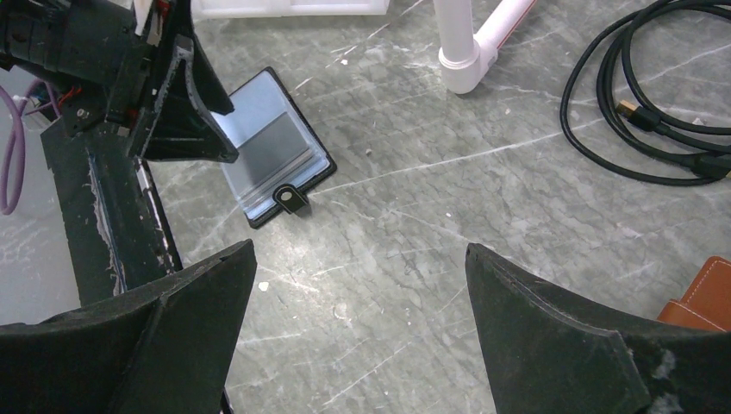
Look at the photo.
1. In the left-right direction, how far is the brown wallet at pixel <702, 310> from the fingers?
21.8cm right
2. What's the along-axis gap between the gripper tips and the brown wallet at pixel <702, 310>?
2.1cm
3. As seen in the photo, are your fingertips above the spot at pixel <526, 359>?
yes
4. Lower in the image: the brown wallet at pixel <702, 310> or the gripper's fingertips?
the brown wallet at pixel <702, 310>
